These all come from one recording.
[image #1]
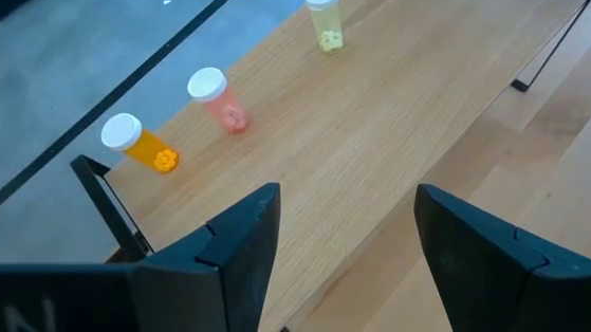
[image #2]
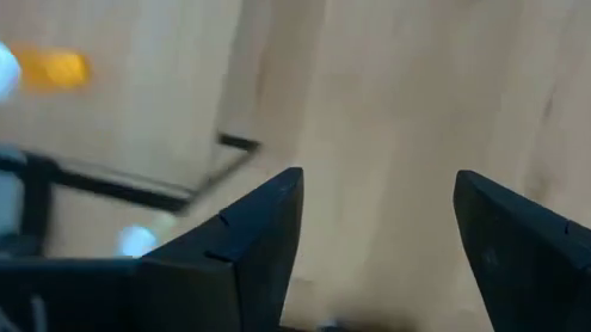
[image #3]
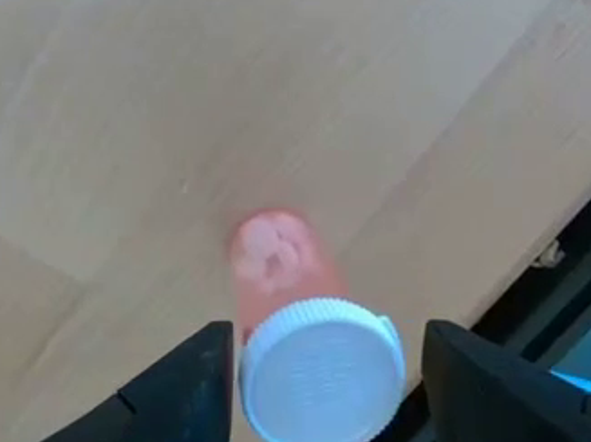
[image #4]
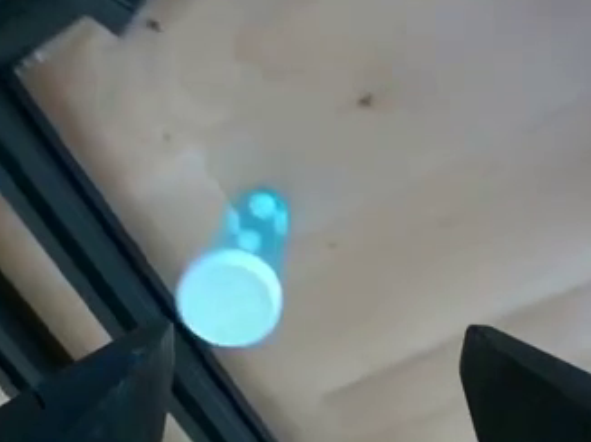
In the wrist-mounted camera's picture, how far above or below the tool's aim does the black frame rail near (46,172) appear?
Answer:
1.4 cm up in the tool frame.
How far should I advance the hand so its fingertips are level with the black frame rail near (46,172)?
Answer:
Around 9.0 cm to go.
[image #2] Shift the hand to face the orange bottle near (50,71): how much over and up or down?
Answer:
Shift 17.3 cm to the left and 0.9 cm up.
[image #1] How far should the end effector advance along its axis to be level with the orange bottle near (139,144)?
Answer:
Roughly 13.5 cm.
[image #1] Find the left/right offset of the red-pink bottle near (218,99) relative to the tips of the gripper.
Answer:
Approximately 8.0 cm to the left.
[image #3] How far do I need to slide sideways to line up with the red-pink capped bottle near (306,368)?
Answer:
For the red-pink capped bottle near (306,368): 0.4 cm to the left.
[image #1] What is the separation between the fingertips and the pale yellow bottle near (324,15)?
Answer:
The fingertips are 20.0 cm from the pale yellow bottle near (324,15).
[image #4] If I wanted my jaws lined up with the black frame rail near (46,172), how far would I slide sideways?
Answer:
8.2 cm to the left, approximately.
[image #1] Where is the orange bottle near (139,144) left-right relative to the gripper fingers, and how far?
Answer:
I'd say 13.8 cm to the left.
